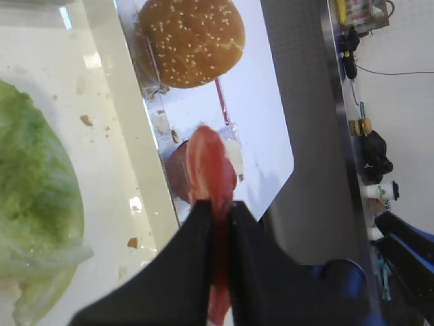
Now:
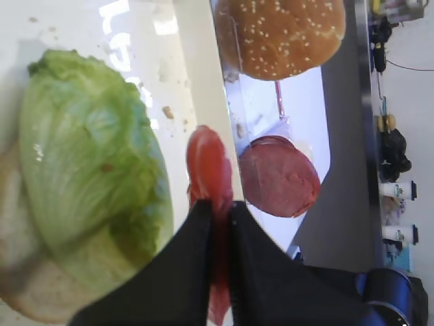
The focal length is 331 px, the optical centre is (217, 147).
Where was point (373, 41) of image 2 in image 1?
[342, 51]
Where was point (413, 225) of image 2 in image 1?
hidden
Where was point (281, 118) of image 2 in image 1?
[227, 124]
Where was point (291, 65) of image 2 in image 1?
[199, 73]
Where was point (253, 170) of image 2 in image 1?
[179, 169]
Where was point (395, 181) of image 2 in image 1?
[378, 183]
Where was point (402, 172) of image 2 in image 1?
[385, 174]
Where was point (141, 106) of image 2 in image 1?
[34, 112]
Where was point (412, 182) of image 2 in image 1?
[394, 182]
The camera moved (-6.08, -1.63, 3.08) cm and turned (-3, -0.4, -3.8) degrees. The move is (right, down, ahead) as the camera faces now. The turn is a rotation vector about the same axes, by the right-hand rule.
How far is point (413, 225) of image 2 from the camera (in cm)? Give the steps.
Same point in image 1: hidden, so can't triangulate
Depth by eye ≈ 142.8 cm
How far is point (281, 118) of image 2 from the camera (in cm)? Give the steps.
Same point in image 1: (227, 124)
Lens distortion: small
Without the rotation = (227, 124) rotated by (3, 0.4, 3.8) degrees = (231, 107)
Disparity in x = 231 - 281 = -50 px
Pixels from centre = 231 - 217 = 14 px
Depth = (focal length × move right - pixels from centre × move ahead) / disparity = (331 × (-6.08) - 14 × 3.08) / (-50) = (-2012.48 - 43.12) / (-50) = -2055.6 / (-50) = 41.1 cm
